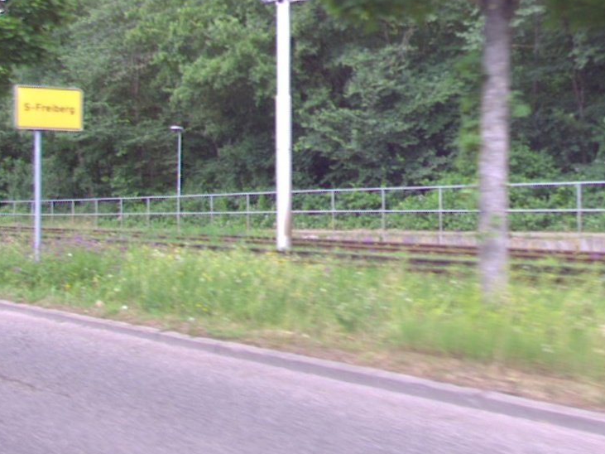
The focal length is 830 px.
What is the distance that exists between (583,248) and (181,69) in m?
17.8

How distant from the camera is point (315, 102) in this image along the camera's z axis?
27979 millimetres

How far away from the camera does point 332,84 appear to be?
29.1 metres

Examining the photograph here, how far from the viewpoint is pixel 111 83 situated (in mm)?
40183

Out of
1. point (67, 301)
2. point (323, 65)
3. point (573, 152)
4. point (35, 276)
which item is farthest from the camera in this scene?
point (323, 65)

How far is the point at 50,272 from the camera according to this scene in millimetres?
12312

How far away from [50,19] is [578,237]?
13.2 meters

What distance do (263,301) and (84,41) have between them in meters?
35.5

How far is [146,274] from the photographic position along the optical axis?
11.1m

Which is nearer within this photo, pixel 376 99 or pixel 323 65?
pixel 376 99

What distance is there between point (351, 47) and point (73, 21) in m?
12.6

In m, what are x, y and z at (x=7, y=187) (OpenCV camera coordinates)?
(-17.42, -2.34, 52.46)

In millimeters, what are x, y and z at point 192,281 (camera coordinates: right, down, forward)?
(-1264, 619, 10118)

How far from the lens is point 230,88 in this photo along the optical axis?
1082 inches

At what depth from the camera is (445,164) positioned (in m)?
28.9

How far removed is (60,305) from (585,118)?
16.7 m

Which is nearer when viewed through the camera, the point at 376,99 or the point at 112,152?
the point at 376,99

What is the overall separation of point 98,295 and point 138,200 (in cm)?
2959

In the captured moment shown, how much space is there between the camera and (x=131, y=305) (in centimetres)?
1019

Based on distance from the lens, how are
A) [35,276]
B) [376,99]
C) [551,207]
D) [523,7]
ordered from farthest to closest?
[376,99] → [551,207] → [35,276] → [523,7]

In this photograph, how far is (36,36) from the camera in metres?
18.1

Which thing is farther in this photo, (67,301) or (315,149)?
(315,149)

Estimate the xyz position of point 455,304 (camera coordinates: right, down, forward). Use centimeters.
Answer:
(149, 73, 788)
